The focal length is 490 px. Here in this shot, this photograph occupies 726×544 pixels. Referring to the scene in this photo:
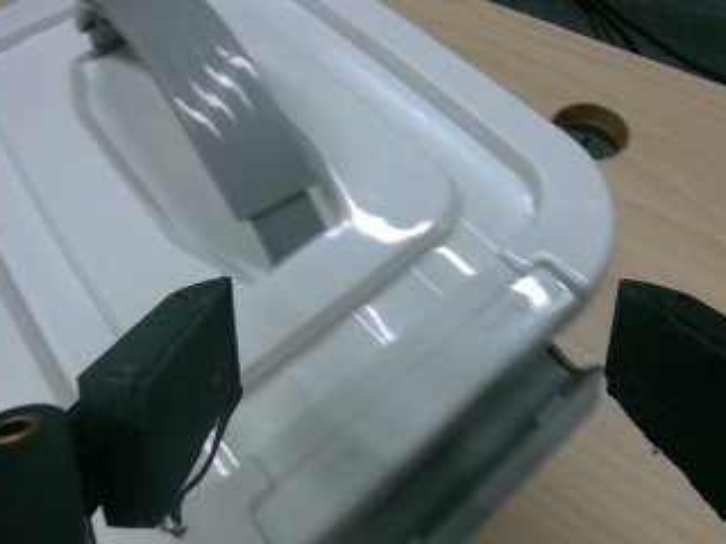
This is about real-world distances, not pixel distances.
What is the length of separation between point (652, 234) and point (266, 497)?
0.255 metres

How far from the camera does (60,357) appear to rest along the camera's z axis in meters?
0.150

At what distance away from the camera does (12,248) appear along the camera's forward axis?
0.563 ft

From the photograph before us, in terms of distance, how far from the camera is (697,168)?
29.2cm

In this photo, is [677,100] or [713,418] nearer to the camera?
[713,418]

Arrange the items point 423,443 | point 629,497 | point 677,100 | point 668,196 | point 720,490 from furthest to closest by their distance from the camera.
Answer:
point 677,100
point 668,196
point 629,497
point 423,443
point 720,490

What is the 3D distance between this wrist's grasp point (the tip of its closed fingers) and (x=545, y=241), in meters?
0.057

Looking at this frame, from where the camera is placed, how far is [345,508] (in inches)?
4.50

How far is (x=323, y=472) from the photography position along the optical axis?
118mm

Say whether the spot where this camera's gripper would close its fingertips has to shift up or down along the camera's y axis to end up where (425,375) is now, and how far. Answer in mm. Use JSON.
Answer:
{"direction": "down", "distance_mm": 18}

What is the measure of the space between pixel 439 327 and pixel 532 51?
298 mm

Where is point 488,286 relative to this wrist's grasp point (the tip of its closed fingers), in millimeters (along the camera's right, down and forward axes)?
(24, -4, 29)

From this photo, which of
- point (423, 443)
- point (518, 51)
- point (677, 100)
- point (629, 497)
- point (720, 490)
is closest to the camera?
point (720, 490)

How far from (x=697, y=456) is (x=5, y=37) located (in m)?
0.285

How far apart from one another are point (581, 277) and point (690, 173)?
21.2 cm

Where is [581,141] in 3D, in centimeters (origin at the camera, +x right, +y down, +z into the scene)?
(14.2, -8.5, 31.4)

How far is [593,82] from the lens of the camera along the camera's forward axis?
1.091ft

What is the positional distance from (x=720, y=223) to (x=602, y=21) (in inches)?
49.97

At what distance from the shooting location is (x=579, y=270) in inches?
5.51

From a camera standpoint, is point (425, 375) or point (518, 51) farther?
point (518, 51)

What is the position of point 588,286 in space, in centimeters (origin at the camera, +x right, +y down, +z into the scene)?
(6.4, 0.4, 13.8)

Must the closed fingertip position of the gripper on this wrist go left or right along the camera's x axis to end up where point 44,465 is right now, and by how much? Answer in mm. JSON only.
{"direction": "left", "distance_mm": 45}

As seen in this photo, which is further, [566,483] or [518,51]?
[518,51]

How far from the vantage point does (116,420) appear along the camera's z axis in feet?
0.205

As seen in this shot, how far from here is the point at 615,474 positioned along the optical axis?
0.719ft

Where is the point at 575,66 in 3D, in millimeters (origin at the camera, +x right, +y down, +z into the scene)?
(150, -145, 341)
